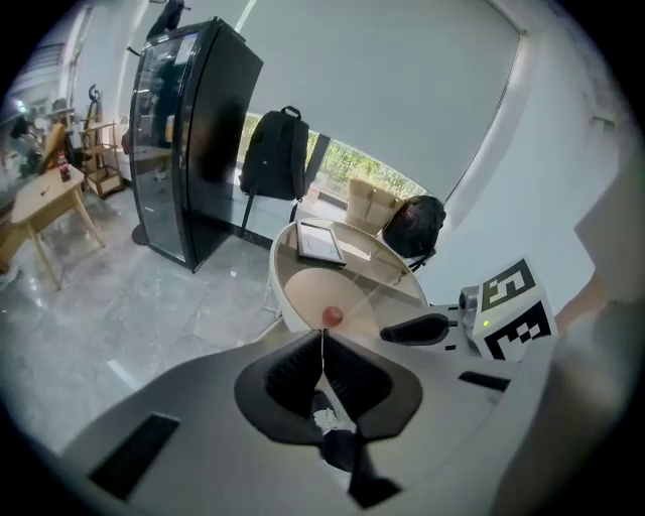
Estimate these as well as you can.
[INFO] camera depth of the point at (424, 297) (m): 0.549
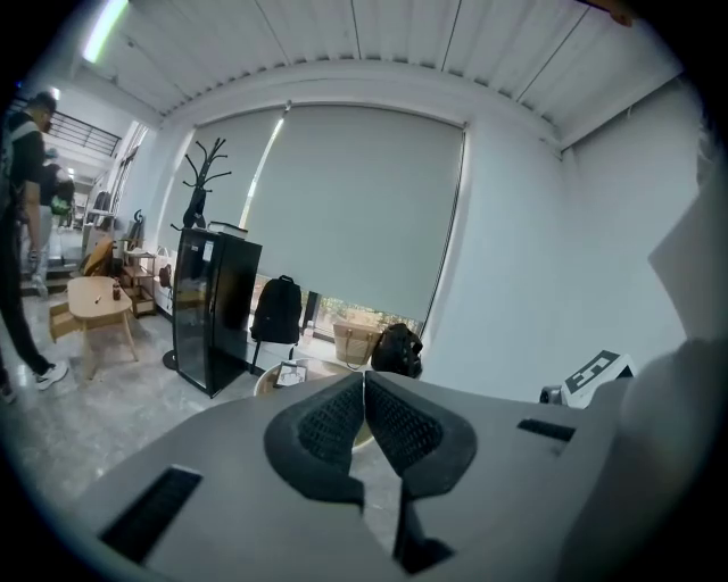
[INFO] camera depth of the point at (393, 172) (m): 1.257
